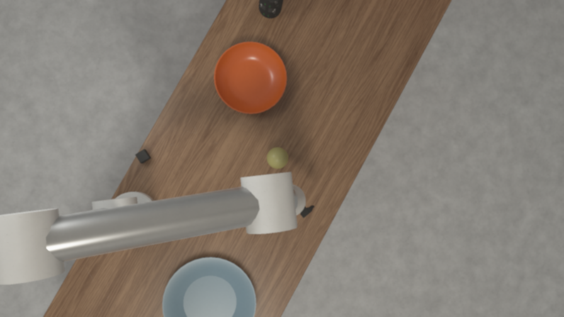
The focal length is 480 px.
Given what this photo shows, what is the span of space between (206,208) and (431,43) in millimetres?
1675

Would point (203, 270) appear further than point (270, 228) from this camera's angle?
Yes

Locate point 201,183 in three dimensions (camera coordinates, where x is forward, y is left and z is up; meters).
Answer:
(1.277, 0.213, -0.067)

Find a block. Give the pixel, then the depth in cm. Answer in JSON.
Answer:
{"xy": [143, 156], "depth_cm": 124.2}

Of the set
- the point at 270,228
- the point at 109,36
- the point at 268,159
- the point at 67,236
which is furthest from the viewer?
the point at 109,36

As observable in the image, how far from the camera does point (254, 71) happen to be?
50.99 inches

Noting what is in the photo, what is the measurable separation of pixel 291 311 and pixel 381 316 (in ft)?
1.311

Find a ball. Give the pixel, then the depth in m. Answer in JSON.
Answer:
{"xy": [277, 158], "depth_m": 1.239}

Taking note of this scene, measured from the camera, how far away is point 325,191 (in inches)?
51.27

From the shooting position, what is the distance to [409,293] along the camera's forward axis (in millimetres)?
2133

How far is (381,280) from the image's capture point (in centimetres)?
212.5

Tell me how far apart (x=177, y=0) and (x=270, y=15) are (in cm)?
97.8

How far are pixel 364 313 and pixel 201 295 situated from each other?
107.3 centimetres

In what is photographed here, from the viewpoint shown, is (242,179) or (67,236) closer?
(67,236)

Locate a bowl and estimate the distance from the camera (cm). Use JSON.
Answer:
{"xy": [250, 77], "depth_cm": 129.4}

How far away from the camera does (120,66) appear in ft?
6.795

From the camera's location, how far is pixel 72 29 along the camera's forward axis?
206.1 cm

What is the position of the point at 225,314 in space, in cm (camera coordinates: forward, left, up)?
(126.6, 14.9, -40.7)

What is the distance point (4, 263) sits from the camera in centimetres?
73.9

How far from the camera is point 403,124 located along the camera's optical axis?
7.082 ft
